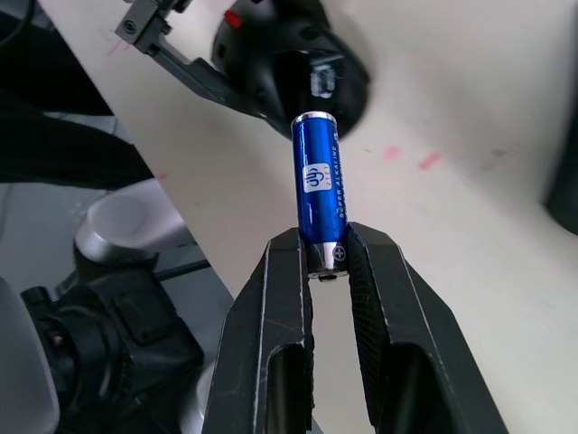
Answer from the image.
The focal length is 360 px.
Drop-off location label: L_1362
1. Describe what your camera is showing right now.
My dark gripper jaws are holding a blue and silver battery above a pale tabletop with a few pink marks, with black equipment in the background.
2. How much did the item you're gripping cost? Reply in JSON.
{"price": null, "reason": "can't tell from the photo"}
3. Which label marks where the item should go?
L_1362
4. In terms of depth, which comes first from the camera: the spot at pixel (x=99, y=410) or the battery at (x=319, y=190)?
the battery at (x=319, y=190)
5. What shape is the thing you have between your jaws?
It is a cylinder.
